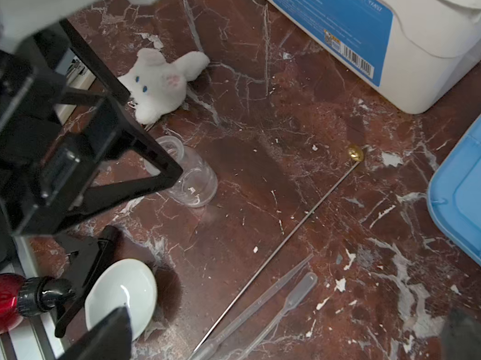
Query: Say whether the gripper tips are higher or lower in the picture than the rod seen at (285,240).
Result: lower
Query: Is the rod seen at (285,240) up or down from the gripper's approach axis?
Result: down
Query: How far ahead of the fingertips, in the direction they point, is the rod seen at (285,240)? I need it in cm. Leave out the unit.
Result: 16.2
